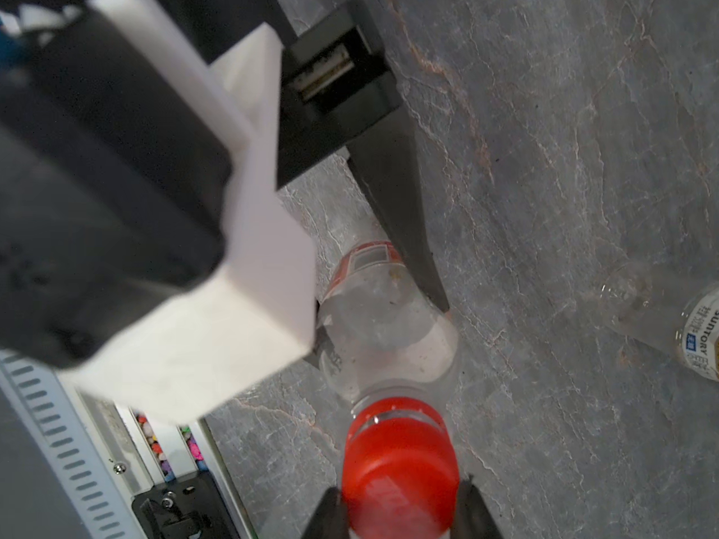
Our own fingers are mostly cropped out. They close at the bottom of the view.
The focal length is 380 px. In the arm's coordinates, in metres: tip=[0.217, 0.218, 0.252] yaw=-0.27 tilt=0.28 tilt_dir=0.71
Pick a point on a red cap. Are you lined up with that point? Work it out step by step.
Red cap: pixel (401, 467)
Spot straight below the gripper: (397, 511)
Error right in the picture ≈ 0.000 m
Error up in the picture ≈ 0.016 m
Picture right, in the arm's axes = (cos(yaw), sin(yaw)) = (cos(-0.27), sin(-0.27)) = (0.964, -0.267)
Picture up, in the arm's axes = (-sin(yaw), cos(yaw)) = (0.267, 0.964)
Move = error right * picture right + error up * picture up = 0.000 * (0.964, -0.267) + 0.016 * (0.267, 0.964) = (0.004, 0.015) m
New position = tip + move = (0.217, 0.218) + (0.004, 0.015) = (0.221, 0.233) m
Distance to move = sqrt(0.004^2 + 0.015^2) = 0.016 m
Lined up (within 0.02 m)? 0.016 < 0.02, so yes
